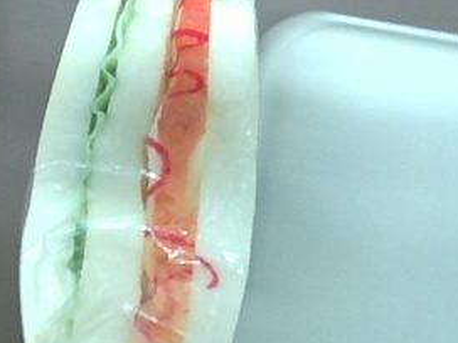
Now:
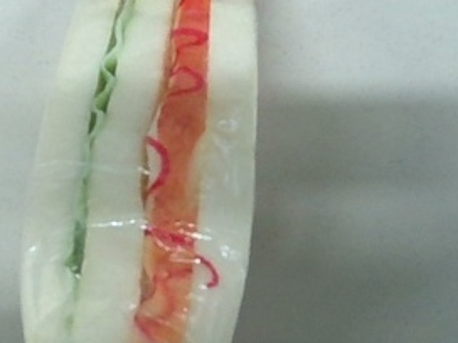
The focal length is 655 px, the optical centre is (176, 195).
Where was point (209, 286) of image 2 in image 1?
moved
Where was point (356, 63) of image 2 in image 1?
out of view
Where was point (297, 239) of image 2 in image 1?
out of view
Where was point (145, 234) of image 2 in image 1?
moved
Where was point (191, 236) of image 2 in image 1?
moved
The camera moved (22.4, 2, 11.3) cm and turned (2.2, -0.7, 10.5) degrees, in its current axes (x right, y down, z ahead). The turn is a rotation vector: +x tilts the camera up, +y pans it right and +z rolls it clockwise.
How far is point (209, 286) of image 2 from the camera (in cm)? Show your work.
Same point in image 1: it moved, so can't triangulate
Depth ≈ 12.7 cm
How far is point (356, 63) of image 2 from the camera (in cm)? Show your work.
Same point in image 1: out of view, so can't triangulate
Depth ≈ 20.8 cm
